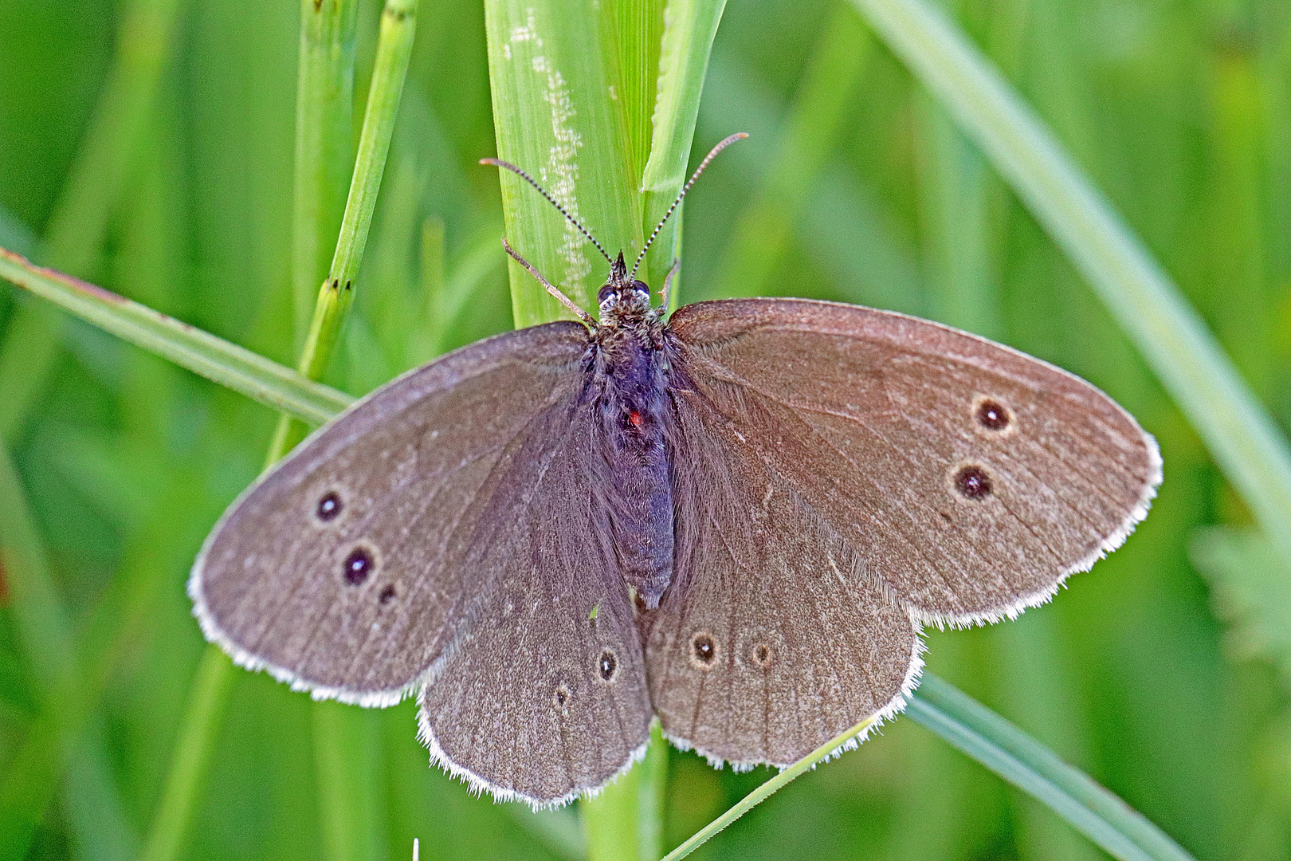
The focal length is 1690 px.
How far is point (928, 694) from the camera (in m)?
0.065
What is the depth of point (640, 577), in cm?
7.4
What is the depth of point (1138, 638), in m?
0.099
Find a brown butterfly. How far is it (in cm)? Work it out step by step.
Position in the image: (669, 531)
Endpoints: (197, 608), (1157, 454)
Apparent size = √((1157 − 197)² + (608 − 454)²) = 972 px
Actual size ≈ 4.1 cm
Distance from the camera = focal length × actual size ÷ apparent size = 1690 × 4.1 ÷ 972 = 7.1 cm
